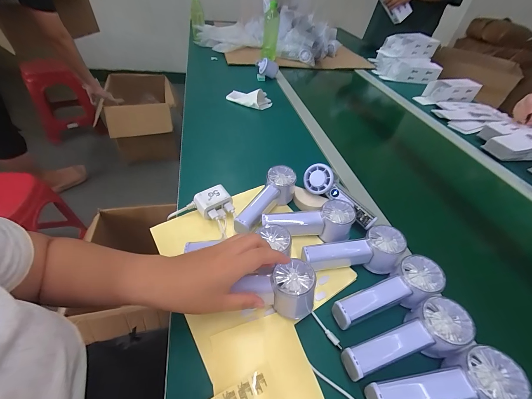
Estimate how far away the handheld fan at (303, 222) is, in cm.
41.5
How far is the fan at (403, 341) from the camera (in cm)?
29.5
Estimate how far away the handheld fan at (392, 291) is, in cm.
33.7
